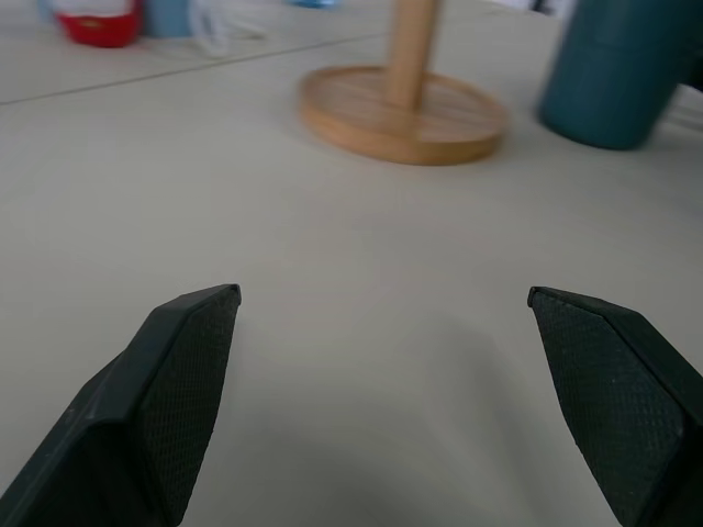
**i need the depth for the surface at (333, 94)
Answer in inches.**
10.8 in

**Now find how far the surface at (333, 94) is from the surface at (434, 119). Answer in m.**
0.066 m

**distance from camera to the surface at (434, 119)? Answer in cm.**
26.1 cm

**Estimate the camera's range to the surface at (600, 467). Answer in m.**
0.075 m

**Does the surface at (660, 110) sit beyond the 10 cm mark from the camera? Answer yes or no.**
yes

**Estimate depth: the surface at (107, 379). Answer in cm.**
6.2 cm

